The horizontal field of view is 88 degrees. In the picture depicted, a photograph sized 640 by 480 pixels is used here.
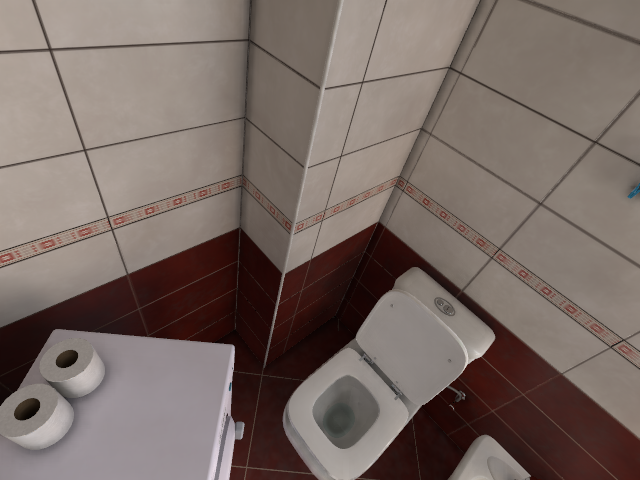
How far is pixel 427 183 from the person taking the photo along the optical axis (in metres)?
1.20

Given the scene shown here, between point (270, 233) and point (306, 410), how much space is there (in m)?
0.67

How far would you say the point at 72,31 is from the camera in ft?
1.90

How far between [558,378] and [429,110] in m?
1.00

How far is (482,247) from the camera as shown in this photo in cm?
114.3

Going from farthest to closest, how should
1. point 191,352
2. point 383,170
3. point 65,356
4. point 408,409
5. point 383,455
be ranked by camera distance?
point 383,455, point 408,409, point 383,170, point 191,352, point 65,356

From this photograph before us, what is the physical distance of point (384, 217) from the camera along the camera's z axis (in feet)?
4.66

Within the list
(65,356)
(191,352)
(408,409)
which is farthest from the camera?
(408,409)

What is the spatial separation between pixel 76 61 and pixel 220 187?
494mm

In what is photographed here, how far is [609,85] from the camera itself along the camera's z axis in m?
0.76

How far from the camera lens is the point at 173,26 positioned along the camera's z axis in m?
0.68

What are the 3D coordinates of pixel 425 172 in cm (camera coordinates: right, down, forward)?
(37.7, -24.1, 119.2)

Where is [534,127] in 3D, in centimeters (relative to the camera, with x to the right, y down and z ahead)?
(57.7, -30.2, 89.7)

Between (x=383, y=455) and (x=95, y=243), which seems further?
(x=383, y=455)

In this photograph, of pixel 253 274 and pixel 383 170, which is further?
pixel 253 274

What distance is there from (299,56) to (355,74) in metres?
0.13

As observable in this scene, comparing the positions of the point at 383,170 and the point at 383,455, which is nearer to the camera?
the point at 383,170

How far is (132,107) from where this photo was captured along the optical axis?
72.5cm

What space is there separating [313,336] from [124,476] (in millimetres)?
1281

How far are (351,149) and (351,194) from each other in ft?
0.68

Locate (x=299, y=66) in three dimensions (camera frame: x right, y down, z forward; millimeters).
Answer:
(-44, -373, 717)

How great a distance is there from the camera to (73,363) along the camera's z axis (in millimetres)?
758

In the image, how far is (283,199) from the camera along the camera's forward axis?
96.7 centimetres
